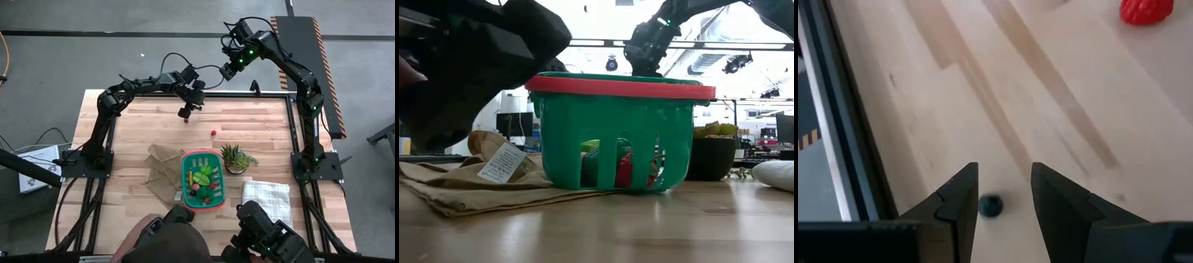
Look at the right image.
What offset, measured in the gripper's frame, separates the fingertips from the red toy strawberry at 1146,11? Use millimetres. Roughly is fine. right 84mm; up 76mm; forward 59mm
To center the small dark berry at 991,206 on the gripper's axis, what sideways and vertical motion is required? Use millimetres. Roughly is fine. left 8mm; down 31mm
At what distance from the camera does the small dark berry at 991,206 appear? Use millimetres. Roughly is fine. 137mm
